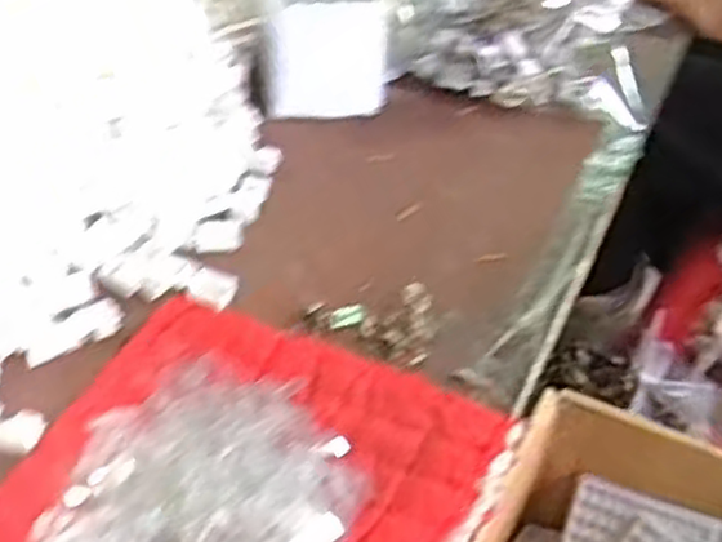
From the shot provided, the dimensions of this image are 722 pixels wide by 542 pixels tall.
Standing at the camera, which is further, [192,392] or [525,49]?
[525,49]

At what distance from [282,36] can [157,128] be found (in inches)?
5.37

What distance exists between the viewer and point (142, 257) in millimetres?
611

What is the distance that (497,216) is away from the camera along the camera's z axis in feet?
2.31

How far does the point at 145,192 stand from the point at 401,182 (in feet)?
0.67

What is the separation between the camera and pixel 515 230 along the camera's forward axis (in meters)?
0.69

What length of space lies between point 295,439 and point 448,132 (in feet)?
1.23

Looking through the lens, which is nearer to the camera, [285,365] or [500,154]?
[285,365]

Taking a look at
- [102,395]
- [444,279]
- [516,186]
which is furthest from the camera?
[516,186]

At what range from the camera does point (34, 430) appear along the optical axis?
498 millimetres

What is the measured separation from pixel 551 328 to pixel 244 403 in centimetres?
21.1

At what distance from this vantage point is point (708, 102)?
3.549 ft

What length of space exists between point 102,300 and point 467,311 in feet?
0.78

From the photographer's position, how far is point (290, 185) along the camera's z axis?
70.7 cm

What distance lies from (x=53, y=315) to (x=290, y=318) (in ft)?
0.48

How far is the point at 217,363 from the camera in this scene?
550 millimetres

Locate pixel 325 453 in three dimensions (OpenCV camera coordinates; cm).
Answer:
(-2.0, 9.9, 50.8)

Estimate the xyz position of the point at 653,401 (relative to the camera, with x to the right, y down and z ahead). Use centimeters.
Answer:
(36.4, 16.3, 118.9)

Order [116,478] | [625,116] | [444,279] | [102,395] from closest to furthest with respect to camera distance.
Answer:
[116,478] < [102,395] < [444,279] < [625,116]

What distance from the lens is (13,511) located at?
1.508 ft

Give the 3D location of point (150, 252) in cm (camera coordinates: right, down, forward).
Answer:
(-14.1, -1.3, 61.6)

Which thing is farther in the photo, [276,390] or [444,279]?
[444,279]

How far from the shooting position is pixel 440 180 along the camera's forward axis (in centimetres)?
74.5
